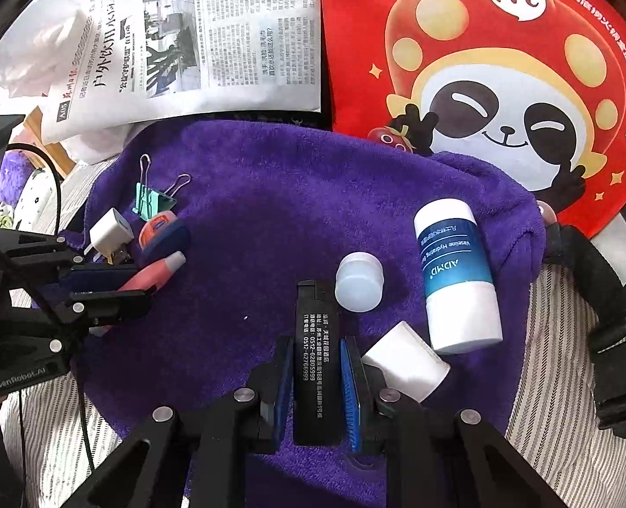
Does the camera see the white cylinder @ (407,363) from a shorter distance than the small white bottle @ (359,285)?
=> Yes
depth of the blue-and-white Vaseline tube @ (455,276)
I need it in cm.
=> 10.4 centimetres
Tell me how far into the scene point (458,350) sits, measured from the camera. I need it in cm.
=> 9.8 centimetres
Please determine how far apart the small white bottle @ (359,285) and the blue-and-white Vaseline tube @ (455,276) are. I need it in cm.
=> 4.4 centimetres
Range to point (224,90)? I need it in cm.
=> 16.4 centimetres
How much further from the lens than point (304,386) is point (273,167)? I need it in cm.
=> 8.3 centimetres
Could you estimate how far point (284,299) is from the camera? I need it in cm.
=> 14.1 centimetres
